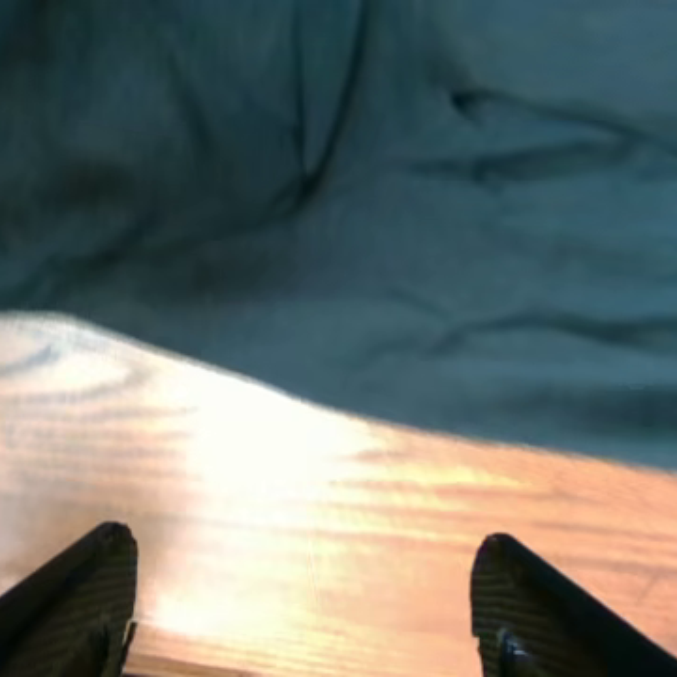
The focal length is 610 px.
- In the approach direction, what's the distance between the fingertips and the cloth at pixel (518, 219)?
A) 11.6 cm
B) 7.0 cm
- A
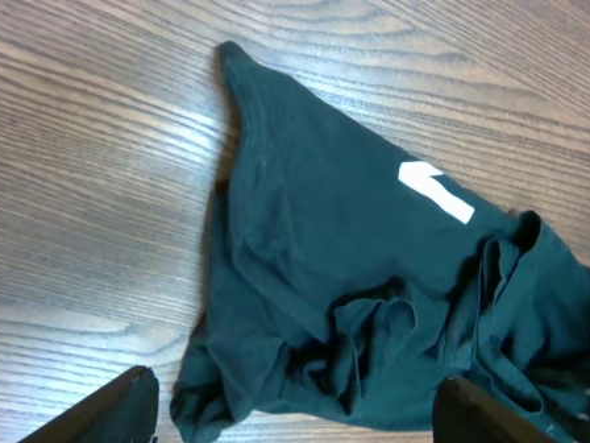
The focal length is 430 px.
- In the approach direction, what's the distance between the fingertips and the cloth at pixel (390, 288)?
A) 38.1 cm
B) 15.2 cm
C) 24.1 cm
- C
